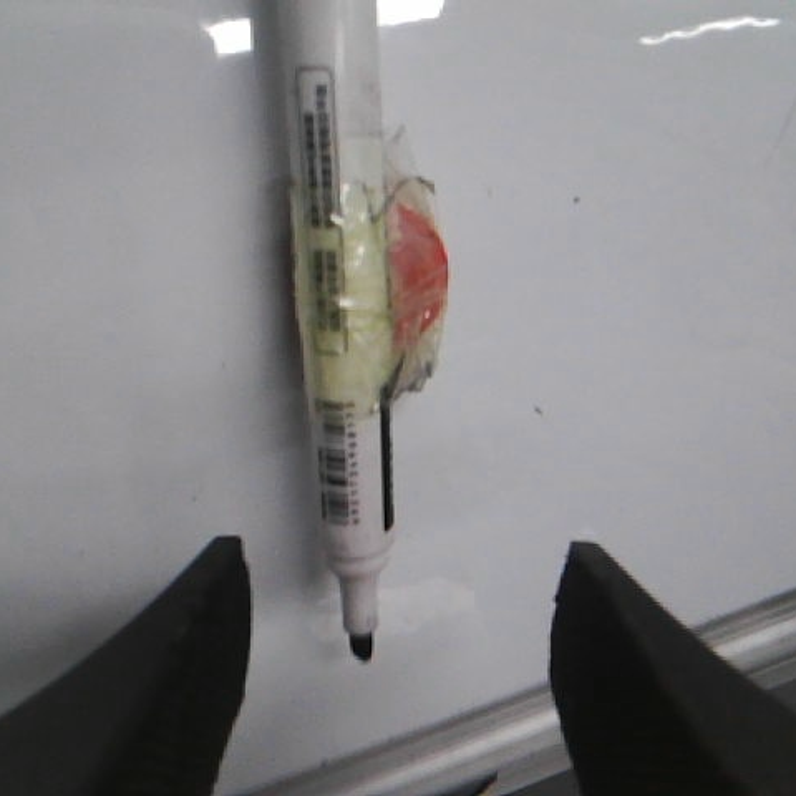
- sideways + vertical offset from gripper axis to the marker at (329, 33)
Reply in plain English.
- The move is 11 millimetres to the left and 75 millimetres up.
- If the end effector travels 20 millimetres straight along where it's pointed, does it stop short of the marker at (329, 33)?
- Yep.
